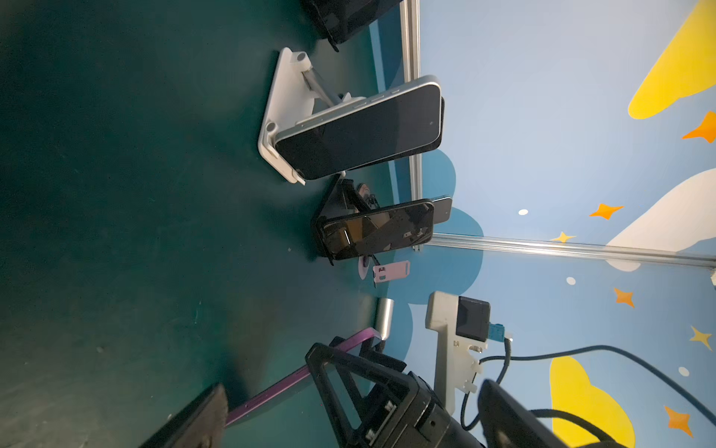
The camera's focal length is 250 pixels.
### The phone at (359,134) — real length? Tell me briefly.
I'd guess 14.5 centimetres.

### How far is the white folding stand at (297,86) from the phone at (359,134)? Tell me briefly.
Straight line: 9.1 centimetres.

